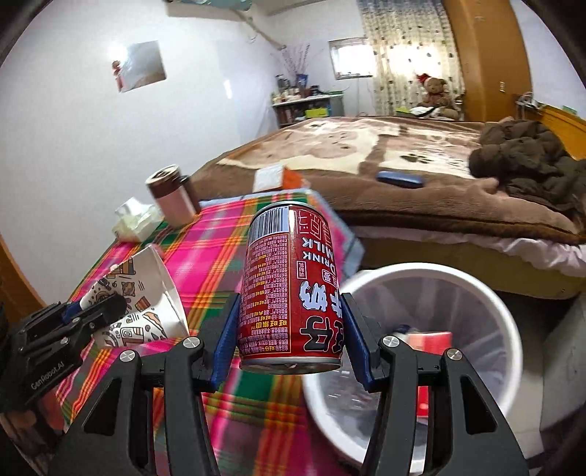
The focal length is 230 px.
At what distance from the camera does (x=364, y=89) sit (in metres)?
2.02

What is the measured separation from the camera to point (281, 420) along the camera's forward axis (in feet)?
0.49

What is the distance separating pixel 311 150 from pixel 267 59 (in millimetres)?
2031

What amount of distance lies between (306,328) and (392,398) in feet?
0.14

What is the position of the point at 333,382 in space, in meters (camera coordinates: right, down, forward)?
(0.043, 0.128, 0.176)

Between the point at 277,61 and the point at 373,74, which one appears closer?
the point at 373,74

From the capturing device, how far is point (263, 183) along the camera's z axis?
542 millimetres

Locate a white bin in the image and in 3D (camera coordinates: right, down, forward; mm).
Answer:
(421,271), at (169, 35, 247)

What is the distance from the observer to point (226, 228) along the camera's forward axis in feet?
1.42

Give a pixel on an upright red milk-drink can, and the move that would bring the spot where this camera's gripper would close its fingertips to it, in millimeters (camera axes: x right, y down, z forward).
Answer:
(293, 293), offset (1, -16, -39)

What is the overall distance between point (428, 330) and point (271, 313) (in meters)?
0.31

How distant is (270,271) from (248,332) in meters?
0.03

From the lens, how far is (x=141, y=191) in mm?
1250

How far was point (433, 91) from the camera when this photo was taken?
1.54m

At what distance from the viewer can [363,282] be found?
0.26 m

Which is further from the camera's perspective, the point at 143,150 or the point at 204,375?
the point at 143,150

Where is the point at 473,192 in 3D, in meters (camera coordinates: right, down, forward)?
(0.466, -0.128, 0.414)

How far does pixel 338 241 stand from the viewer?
1.588 ft

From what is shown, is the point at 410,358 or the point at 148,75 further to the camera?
the point at 148,75
